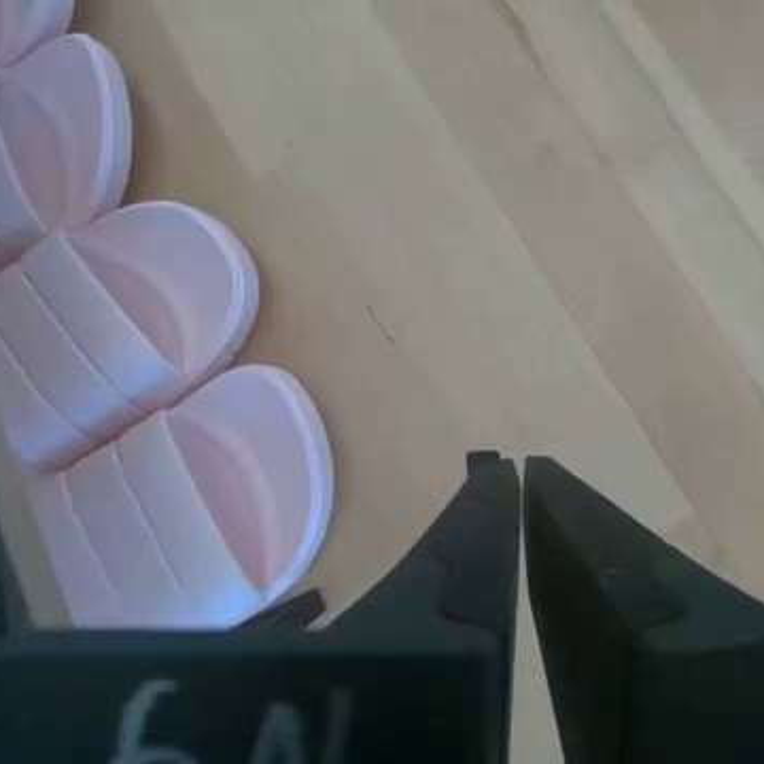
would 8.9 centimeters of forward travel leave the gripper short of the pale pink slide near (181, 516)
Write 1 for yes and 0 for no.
1
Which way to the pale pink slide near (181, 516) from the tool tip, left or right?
Left, that's it.
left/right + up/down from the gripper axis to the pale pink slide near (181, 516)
Move the gripper 12.7 centimeters to the left and 9.8 centimeters down.
